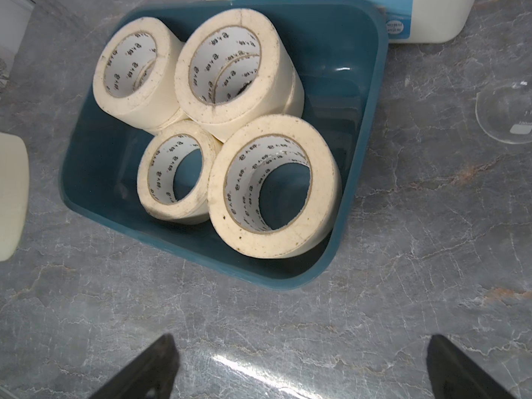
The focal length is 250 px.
fingertips to the roll at (277, 140), forward component along the gripper's pointing direction only?
Approx. 6.3 inches.
Is the gripper's aim off the roll at (277, 140) by no more than 0.79 inches? (yes/no)
No.
